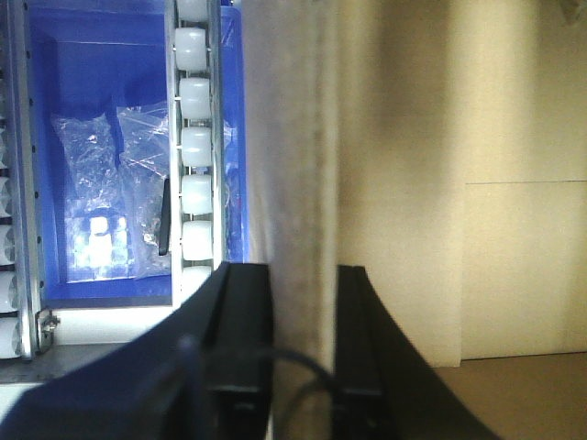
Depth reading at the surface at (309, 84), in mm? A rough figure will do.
Close to 73 mm.
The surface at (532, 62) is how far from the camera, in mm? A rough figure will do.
Approximately 318 mm.
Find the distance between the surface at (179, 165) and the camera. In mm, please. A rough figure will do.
Estimated at 349 mm.
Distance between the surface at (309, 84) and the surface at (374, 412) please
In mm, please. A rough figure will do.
Around 53 mm.
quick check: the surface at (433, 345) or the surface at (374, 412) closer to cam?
The surface at (374, 412), it seems.
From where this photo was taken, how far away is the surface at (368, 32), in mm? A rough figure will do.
It's about 303 mm away.
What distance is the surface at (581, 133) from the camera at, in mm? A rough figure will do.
Maybe 320 mm.
